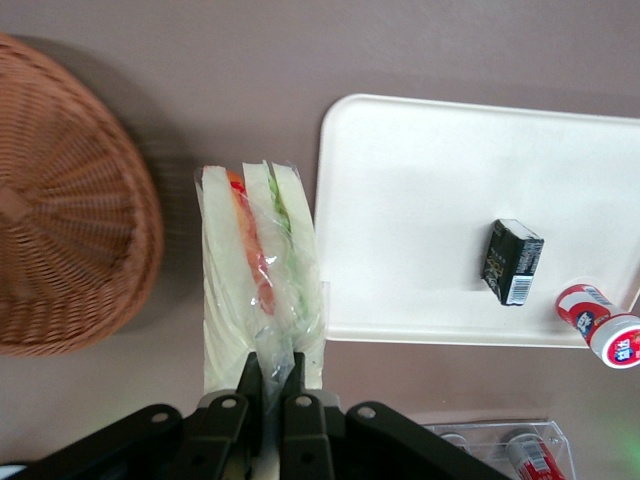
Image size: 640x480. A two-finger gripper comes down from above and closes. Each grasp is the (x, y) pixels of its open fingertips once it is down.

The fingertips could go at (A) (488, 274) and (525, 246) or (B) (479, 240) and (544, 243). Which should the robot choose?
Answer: B

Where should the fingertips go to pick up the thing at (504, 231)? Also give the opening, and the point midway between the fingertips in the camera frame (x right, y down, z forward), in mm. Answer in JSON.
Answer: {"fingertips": [[469, 284], [545, 235]], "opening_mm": 89, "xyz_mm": [192, 16, 403]}

